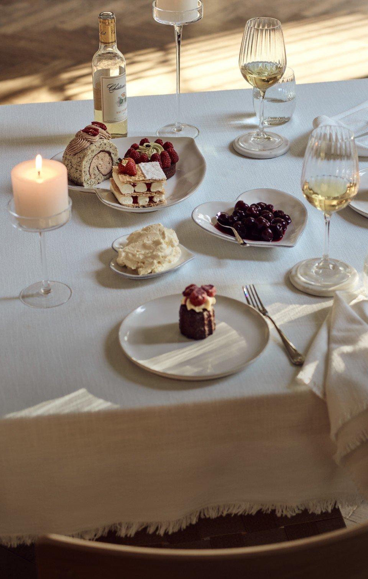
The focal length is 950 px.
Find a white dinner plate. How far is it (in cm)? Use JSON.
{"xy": [173, 185], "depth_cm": 152.9}
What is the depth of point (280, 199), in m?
1.447
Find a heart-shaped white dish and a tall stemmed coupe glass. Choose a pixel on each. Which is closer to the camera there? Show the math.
Heart-shaped white dish: pixel (250, 198), depth ≈ 144.7 cm
Tall stemmed coupe glass: pixel (329, 198), depth ≈ 124.4 cm
Comparison: 124.4 < 144.7
Closer to the camera: tall stemmed coupe glass
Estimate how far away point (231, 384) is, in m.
1.116
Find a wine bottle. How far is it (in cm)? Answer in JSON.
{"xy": [109, 79], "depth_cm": 157.3}
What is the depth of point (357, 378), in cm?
110.9
